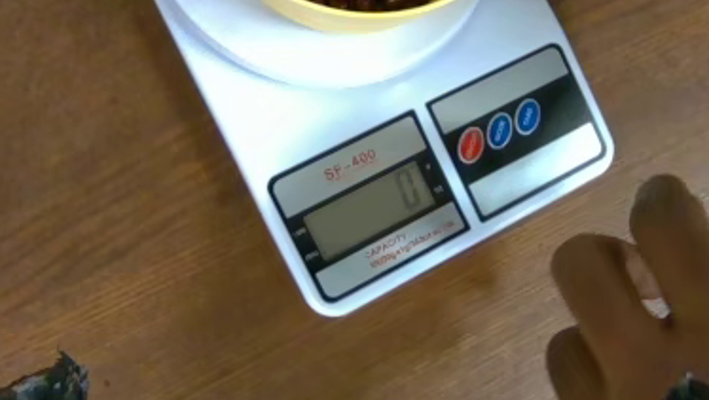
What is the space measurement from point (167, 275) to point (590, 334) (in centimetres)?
16.6

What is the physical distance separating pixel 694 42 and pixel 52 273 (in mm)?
315

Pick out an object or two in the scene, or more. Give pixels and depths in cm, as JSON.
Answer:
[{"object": "white scale", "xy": [383, 150], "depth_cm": 25.3}]

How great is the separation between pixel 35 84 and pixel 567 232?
0.241 m

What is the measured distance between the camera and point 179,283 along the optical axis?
0.846 ft

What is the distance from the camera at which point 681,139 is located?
292 millimetres

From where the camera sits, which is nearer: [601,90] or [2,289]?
[2,289]

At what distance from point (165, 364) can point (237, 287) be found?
0.042 metres

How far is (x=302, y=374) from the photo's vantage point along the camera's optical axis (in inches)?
10.19

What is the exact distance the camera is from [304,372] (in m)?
0.259

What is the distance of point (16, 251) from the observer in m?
0.253

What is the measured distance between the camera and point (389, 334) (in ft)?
0.869

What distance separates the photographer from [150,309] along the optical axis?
0.255 meters

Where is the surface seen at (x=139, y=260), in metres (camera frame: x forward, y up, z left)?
(0.257, -0.025, 0.088)

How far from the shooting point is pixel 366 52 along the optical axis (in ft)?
0.785

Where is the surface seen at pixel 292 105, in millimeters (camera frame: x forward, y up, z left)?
(248, 38, 24)

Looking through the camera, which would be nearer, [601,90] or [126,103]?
[126,103]
